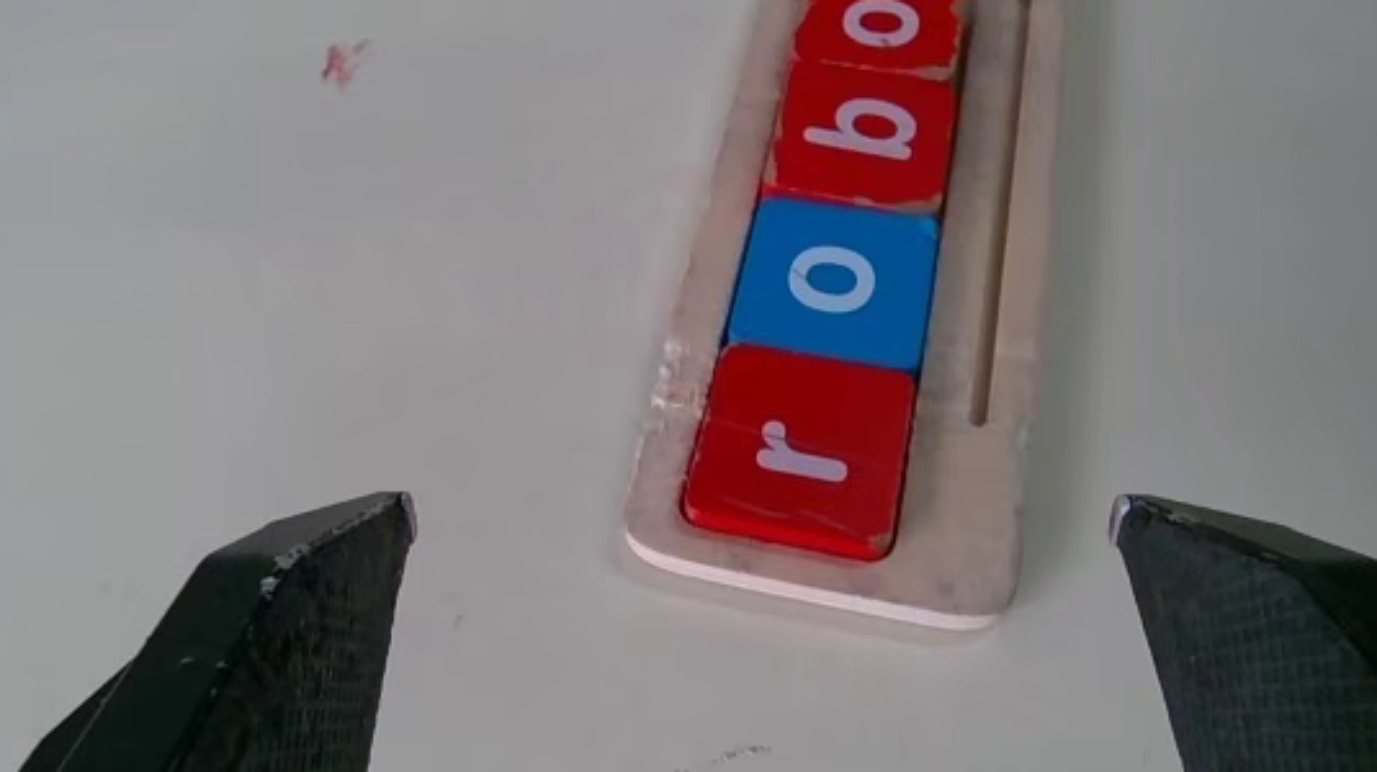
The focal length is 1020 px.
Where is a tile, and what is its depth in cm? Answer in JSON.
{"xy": [804, 438], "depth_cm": 15.1}
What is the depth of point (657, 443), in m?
0.157
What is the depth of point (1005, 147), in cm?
18.3
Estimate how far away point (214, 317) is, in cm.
18.0
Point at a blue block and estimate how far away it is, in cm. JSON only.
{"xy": [837, 276], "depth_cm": 16.4}
